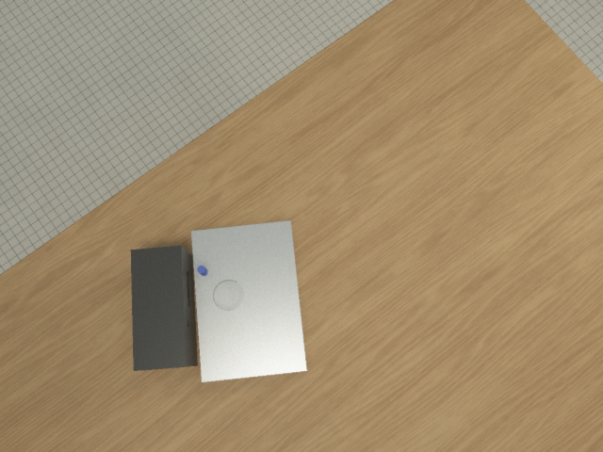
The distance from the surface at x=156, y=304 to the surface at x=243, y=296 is 0.119 m.
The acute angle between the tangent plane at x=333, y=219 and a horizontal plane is 0°.
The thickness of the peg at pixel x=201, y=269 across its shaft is 0.010 m.
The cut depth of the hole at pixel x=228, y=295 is 0.011 m.
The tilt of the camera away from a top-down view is 13°.
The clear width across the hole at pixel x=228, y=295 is 0.041 m.
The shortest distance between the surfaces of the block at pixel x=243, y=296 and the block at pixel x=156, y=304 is 0.005 m.
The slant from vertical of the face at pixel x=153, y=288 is 90°.
